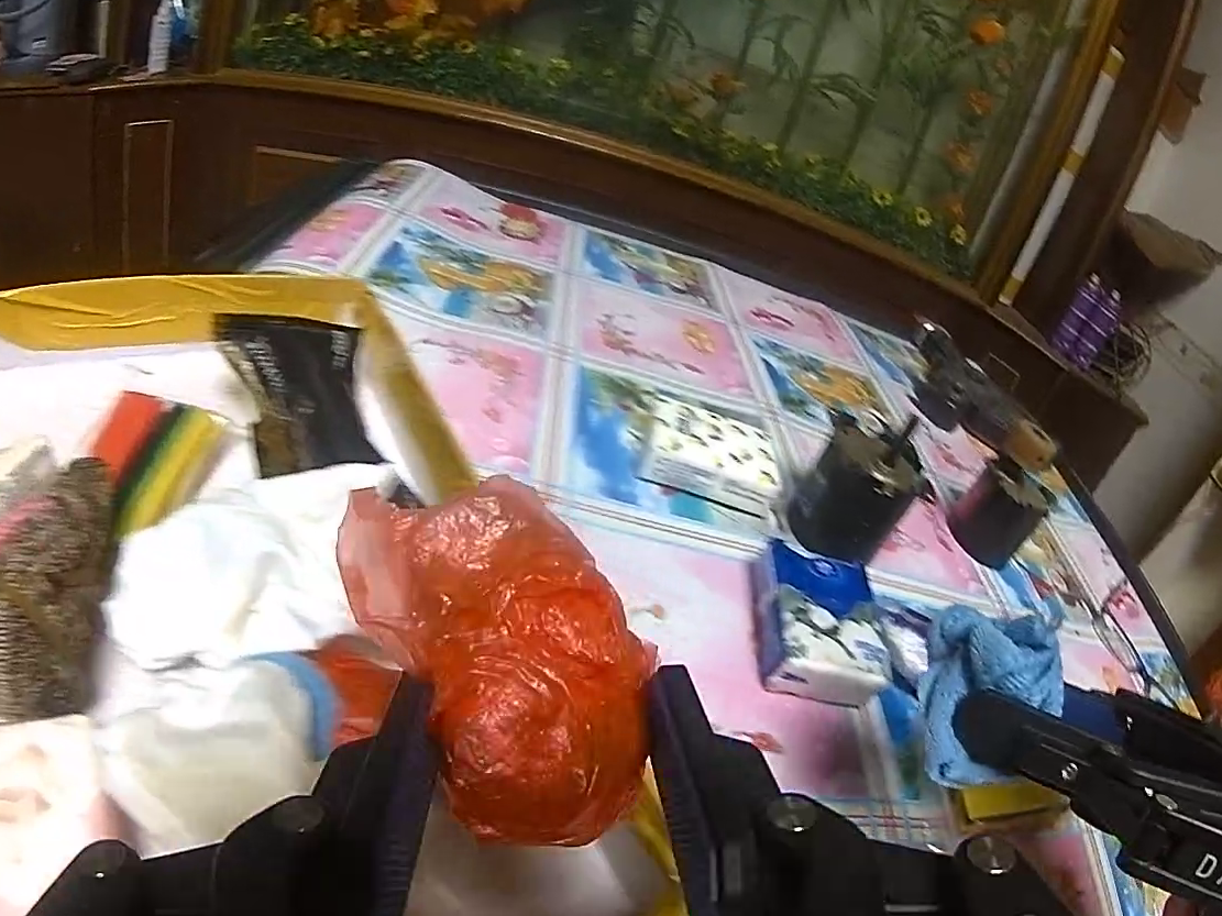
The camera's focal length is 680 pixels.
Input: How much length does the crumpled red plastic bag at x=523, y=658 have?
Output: 6.2 cm, roughly.
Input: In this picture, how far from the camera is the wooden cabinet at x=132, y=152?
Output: Close to 108.7 cm.
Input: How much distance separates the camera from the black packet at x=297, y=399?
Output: 24.8 cm or so.
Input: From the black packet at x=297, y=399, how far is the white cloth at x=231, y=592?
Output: It comes to 9.0 cm.
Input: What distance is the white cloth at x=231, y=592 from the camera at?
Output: 18.8 cm.
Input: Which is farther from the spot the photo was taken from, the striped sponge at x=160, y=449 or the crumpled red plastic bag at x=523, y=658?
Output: The farther one is the striped sponge.
